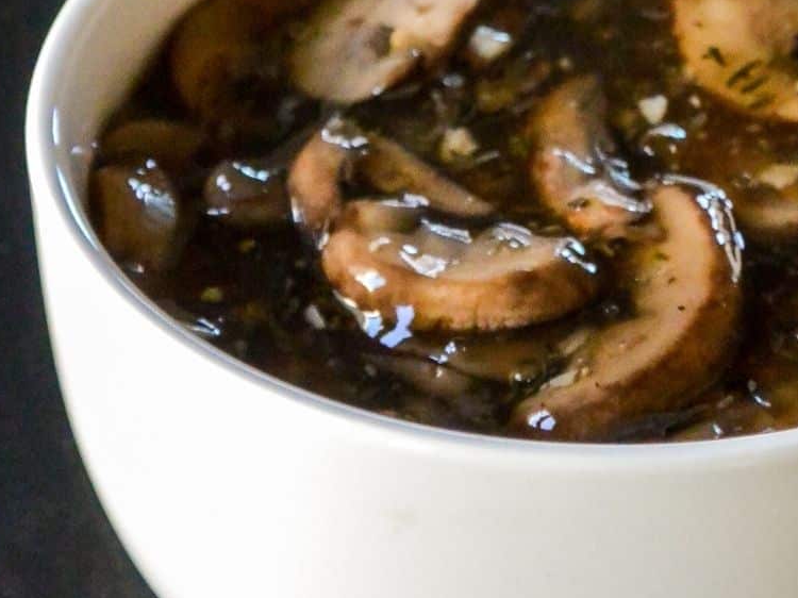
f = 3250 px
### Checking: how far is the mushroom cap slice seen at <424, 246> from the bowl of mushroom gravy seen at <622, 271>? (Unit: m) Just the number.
0.018

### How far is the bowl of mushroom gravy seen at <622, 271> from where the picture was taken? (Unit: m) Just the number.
0.290

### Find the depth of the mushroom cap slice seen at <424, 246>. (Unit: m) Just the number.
0.291

